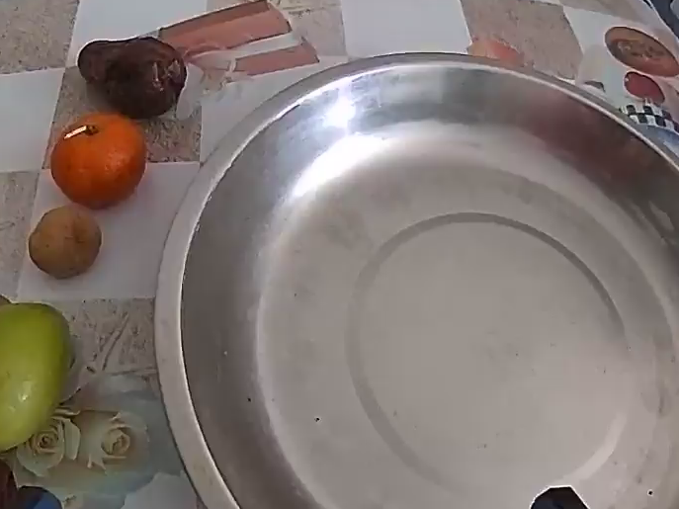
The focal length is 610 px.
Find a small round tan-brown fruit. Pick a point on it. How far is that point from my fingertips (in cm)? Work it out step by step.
Where the fingertips would meet: at (296, 494), depth ≈ 12.9 cm
Small round tan-brown fruit: at (66, 238), depth ≈ 19.4 cm
Forward = object depth - fingertip depth = 19.4 - 12.9 = 6.5 cm
Right of the fingertips ≈ -7.7 cm
Down from the fingertips ≈ -6.6 cm
Distance = √(forward² + right² + down²) = √(6.5² + (-7.7)² + (-6.6)²) = 12.0 cm
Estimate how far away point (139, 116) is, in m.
0.229
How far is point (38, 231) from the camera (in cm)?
19.4
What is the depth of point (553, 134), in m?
0.234
